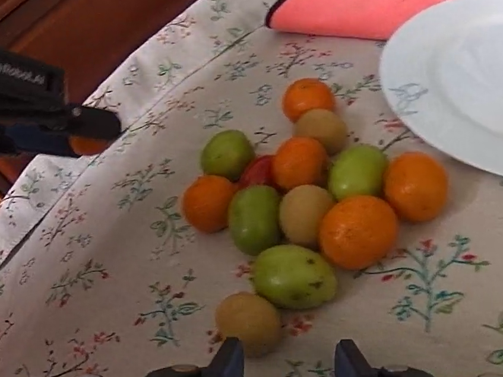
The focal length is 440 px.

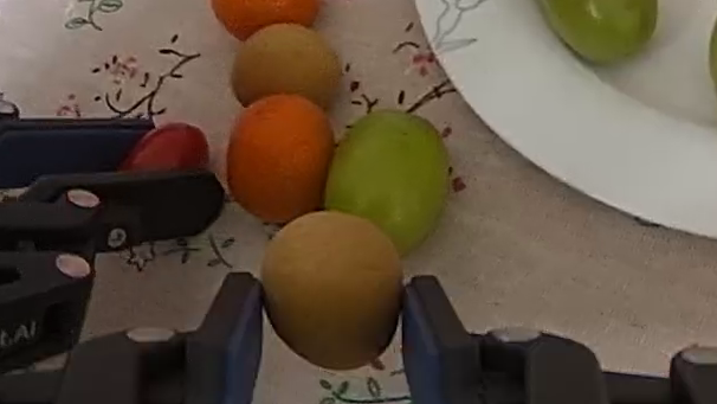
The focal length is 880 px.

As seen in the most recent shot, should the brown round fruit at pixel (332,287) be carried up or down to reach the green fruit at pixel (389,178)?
Up.
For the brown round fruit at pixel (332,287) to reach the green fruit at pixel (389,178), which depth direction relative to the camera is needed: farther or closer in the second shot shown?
Farther.
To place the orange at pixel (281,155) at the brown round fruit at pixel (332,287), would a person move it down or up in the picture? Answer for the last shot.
Down.
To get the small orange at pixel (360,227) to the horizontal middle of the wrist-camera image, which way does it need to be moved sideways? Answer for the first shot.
Left.
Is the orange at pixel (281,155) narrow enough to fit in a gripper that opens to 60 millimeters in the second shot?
Yes.
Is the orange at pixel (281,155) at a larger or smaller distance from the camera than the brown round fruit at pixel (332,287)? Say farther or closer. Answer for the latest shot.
Farther.
